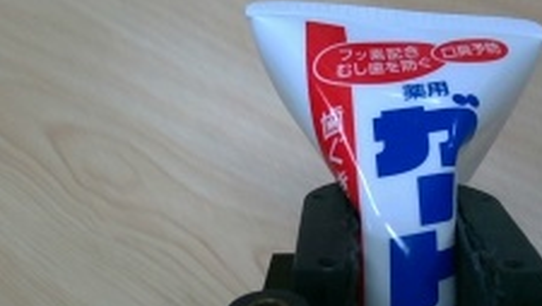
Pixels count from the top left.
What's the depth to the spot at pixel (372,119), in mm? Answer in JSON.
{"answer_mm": 88}
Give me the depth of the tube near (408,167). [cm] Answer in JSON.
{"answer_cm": 8.5}
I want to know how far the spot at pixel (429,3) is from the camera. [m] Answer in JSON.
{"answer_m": 0.192}
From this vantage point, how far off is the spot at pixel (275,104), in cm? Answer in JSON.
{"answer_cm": 19.5}
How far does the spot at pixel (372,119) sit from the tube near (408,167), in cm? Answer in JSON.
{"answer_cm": 1.0}
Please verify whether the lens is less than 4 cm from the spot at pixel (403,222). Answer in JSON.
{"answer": false}
